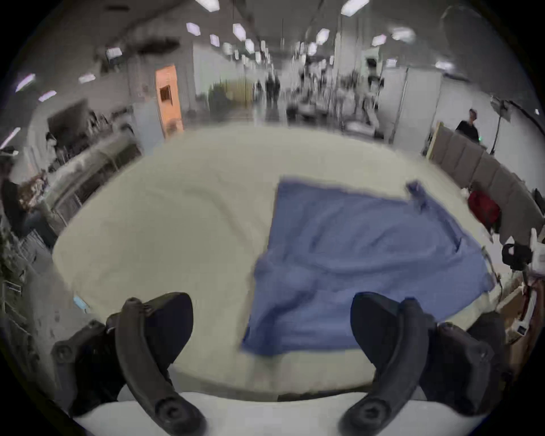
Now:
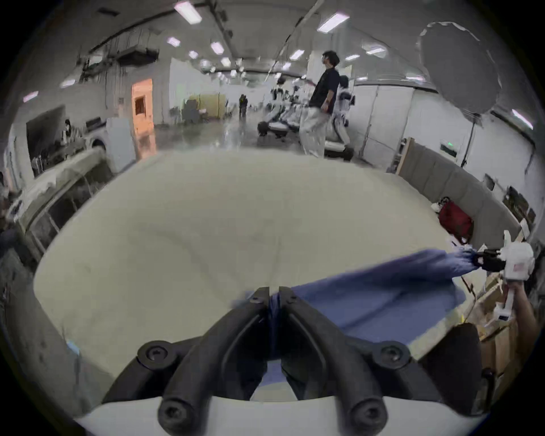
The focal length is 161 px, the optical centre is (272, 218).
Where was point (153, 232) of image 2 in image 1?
[181, 190]
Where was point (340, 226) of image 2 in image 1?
[371, 192]
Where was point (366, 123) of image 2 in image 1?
[397, 107]
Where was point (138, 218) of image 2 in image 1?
[167, 180]
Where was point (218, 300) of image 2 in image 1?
[243, 247]
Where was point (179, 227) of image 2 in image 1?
[208, 185]
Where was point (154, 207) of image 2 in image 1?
[184, 170]
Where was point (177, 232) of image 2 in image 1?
[206, 188]
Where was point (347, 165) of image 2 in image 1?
[378, 144]
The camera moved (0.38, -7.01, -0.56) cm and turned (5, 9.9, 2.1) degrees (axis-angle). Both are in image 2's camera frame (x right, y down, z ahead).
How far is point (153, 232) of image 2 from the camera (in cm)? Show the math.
Match in image 1: (181, 190)
Lens distortion: too large to triangulate
Estimated depth ≈ 34.4 cm
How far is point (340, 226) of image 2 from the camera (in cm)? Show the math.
Match in image 1: (371, 192)
Lens distortion: too large to triangulate
Estimated depth ≈ 45.5 cm
